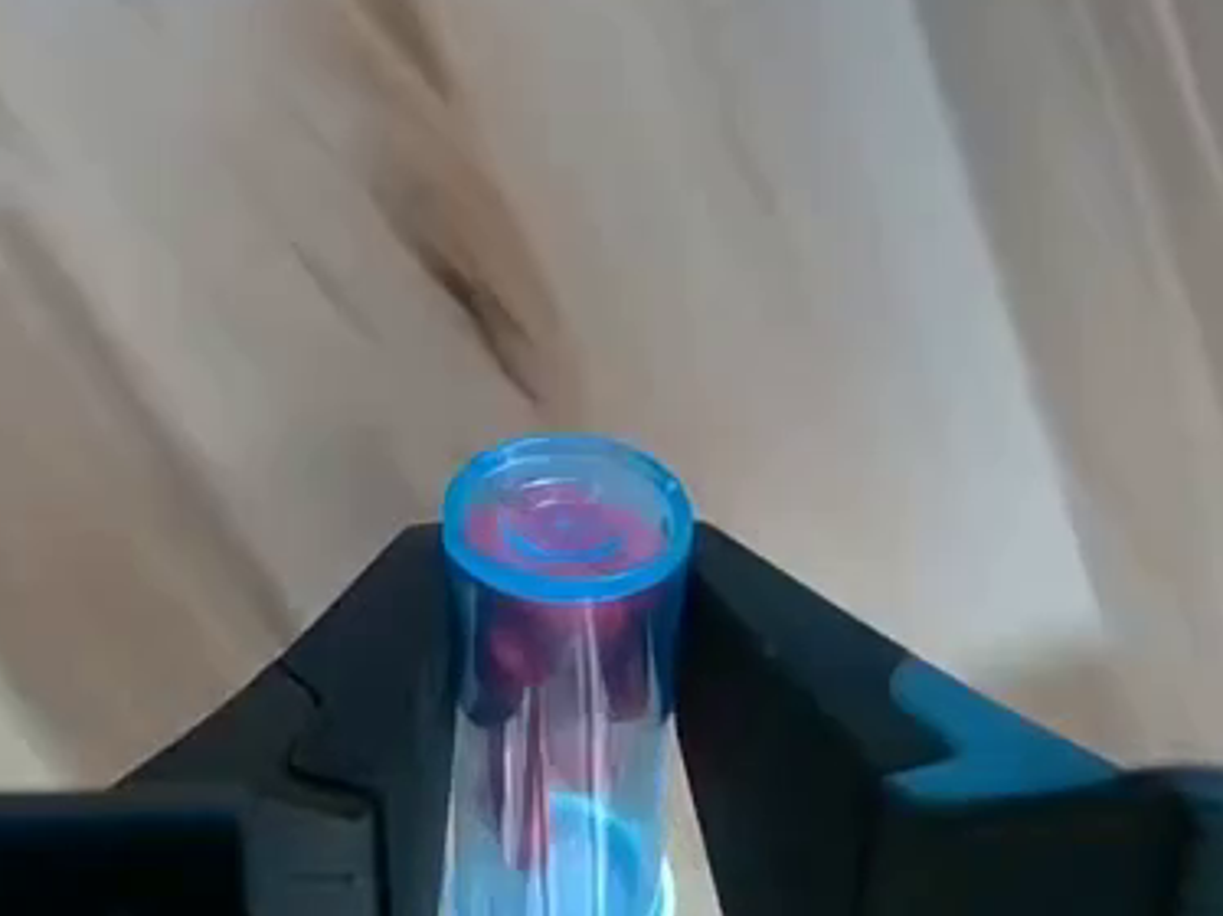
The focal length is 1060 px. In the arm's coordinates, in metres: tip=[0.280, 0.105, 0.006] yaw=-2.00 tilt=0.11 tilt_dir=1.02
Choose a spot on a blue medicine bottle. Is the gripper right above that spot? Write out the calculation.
Blue medicine bottle: pixel (564, 659)
Spot straight below the gripper: (570, 565)
Error right in the image ≈ 0.000 m
Error up in the image ≈ 0.002 m
Image right, in the arm's axes = (cos(yaw), sin(yaw)) = (cos(-2.00), sin(-2.00)) = (-0.416, -0.909)
Image up, in the arm's axes = (-sin(yaw), cos(yaw)) = (0.909, -0.416)
Move = error right · image right + error up · image up = 0.000 · (-0.416, -0.909) + 0.002 · (0.909, -0.416) = (0.002, -0.001) m
New position = tip + move = (0.280, 0.105) + (0.002, -0.001) = (0.282, 0.104) m
Length of the move = √(0.002² + (-0.001)²) = 0.002 m
Lined up (within 0.02 m)? 0.002 < 0.02, so yes
